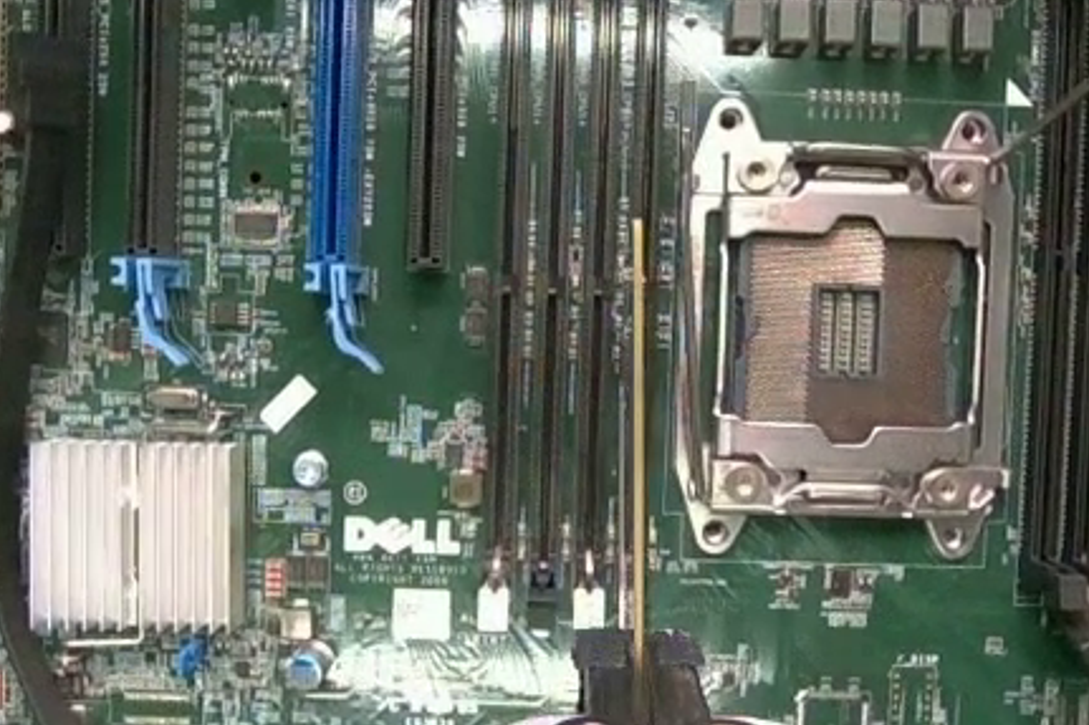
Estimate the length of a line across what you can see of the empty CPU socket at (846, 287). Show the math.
Physical size ~ 8.4 cm
Opposite edges: (839, 515), (851, 144)
Apparent size = sqrt((851 - 839)**2 + (515 - 144)**2) = 371 px
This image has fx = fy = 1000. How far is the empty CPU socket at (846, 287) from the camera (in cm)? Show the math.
Depth = focal length * physical size / apparent size = 1000 * 8.4 / 371 = 22.6 cm
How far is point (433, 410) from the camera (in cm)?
22.7
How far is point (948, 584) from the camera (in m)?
0.23
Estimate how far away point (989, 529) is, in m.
0.23
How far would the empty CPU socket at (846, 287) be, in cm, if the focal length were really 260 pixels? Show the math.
Depth = focal length * physical size / apparent size = 260 * 8.4 / 371 = 5.9 cm
